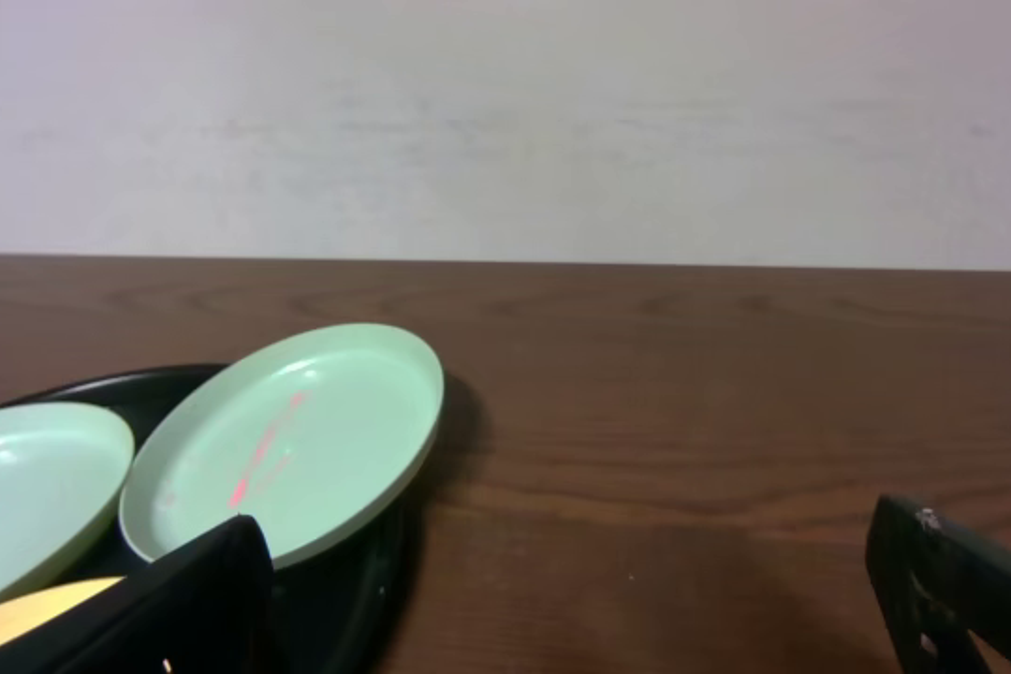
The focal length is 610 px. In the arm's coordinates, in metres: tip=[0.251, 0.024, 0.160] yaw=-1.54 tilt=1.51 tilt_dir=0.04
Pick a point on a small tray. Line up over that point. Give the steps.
Small tray: at (337, 592)
Where the gripper would land: below the image
Error right in the image ≈ -0.108 m
Error up in the image ≈ 0.124 m
Image right, in the arm's axes = (cos(yaw), sin(yaw)) = (cos(-1.54), sin(-1.54)) = (0.031, -1.000)
Image up, in the arm's axes = (-sin(yaw), cos(yaw)) = (1.000, 0.031)
Move = error right × image right + error up × image up = -0.108 × (0.031, -1.000) + 0.124 × (1.000, 0.031) = (0.121, 0.112) m
Target = tip + move = (0.251, 0.024) + (0.121, 0.112) = (0.372, 0.136) m
Length of the move = √(0.121² + 0.112²) = 0.165 m
Lined up before moving (within 0.02 m)? 0.165 ≥ 0.02, so no
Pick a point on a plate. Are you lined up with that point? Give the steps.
Plate: at (291, 446)
Where the gripper would land: below the image
Error right in the image ≈ -0.163 m
Error up in the image ≈ 0.217 m
Image right, in the arm's axes = (cos(yaw), sin(yaw)) = (cos(-1.54), sin(-1.54)) = (0.031, -1.000)
Image up, in the arm's axes = (-sin(yaw), cos(yaw)) = (1.000, 0.031)
Move = error right × image right + error up × image up = -0.163 × (0.031, -1.000) + 0.217 × (1.000, 0.031) = (0.212, 0.170) m
Target = tip + move = (0.251, 0.024) + (0.212, 0.170) = (0.463, 0.194) m
Length of the move = √(0.212² + 0.170²) = 0.272 m
Lined up (within 0.02 m)? 0.272 ≥ 0.02, so no
